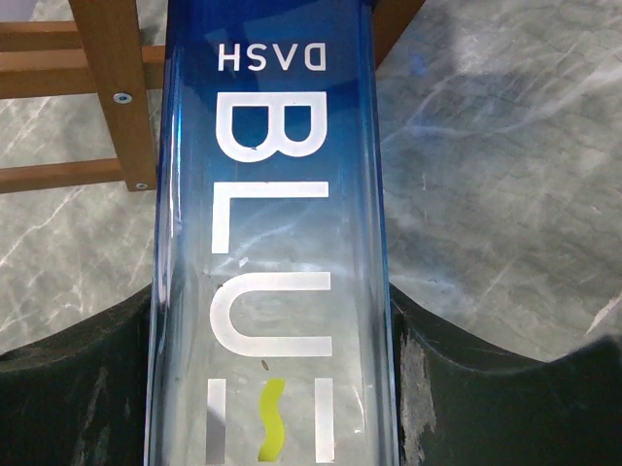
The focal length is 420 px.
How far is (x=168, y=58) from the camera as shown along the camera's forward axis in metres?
0.115

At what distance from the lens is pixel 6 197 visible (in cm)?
39.1

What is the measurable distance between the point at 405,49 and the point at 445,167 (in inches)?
2.49

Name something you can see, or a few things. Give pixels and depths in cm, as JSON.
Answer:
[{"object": "blue wine bottle", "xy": [267, 194], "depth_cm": 10.6}, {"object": "wine rack", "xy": [112, 97], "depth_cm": 17.5}]

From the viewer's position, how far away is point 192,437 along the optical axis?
0.094 meters

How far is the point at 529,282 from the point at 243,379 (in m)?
0.129

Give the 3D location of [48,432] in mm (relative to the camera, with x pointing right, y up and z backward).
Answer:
(-39, -30, -61)

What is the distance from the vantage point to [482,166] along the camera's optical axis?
18.5 cm

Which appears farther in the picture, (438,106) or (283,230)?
(438,106)

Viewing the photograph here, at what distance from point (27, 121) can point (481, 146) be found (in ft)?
1.308

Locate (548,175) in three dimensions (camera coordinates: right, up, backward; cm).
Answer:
(9.6, 2.3, -17.3)

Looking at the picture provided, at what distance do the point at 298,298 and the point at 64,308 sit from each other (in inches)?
11.92

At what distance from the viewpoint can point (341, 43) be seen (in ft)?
0.378

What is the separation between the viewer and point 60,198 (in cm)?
34.4

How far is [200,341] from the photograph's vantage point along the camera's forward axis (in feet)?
0.324

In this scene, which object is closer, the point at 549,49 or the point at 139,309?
the point at 139,309

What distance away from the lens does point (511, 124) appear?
0.181 m
